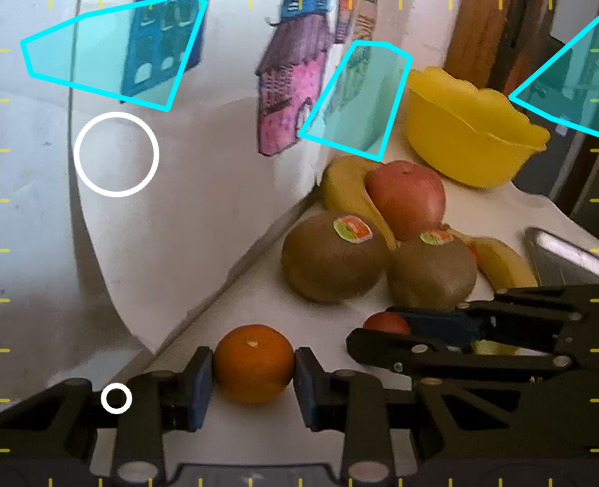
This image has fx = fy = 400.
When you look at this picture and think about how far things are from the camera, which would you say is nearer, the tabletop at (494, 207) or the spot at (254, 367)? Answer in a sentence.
Of the tabletop at (494, 207) and the spot at (254, 367), the lower depth value goes to the spot at (254, 367).
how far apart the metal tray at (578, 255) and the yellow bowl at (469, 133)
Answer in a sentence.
The metal tray at (578, 255) and the yellow bowl at (469, 133) are 199 mm apart.
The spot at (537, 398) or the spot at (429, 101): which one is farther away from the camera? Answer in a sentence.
Of the spot at (537, 398) and the spot at (429, 101), the one with the larger depth is the spot at (429, 101).
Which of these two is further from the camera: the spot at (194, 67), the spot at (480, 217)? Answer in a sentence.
Of the spot at (194, 67) and the spot at (480, 217), the more distant from the viewpoint is the spot at (480, 217).
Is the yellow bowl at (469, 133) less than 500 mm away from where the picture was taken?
yes
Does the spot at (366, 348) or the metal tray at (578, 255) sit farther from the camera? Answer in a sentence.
Comparing the spot at (366, 348) with the metal tray at (578, 255), the object at greater depth is the metal tray at (578, 255).
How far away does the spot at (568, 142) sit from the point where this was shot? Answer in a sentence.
From where the picture was taken, the spot at (568, 142) is about 1606 mm away.
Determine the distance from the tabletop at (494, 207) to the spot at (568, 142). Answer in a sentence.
The actual distance between the tabletop at (494, 207) and the spot at (568, 142) is close to 1695 mm.
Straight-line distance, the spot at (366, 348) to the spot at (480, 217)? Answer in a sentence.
The straight-line distance between the spot at (366, 348) and the spot at (480, 217) is 296 mm.
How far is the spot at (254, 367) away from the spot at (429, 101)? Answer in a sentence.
Between the spot at (254, 367) and the spot at (429, 101), the distance is 390 mm.
